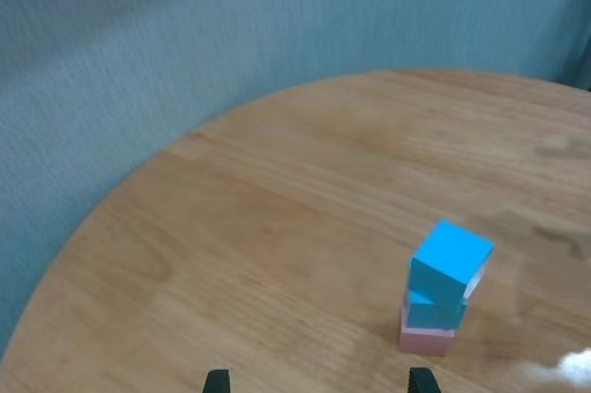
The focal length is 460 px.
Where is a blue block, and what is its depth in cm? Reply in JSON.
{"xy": [447, 267], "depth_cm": 22.4}
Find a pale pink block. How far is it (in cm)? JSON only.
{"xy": [416, 340], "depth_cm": 27.7}
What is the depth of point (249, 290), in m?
0.335
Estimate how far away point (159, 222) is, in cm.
38.5
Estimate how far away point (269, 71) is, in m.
0.477
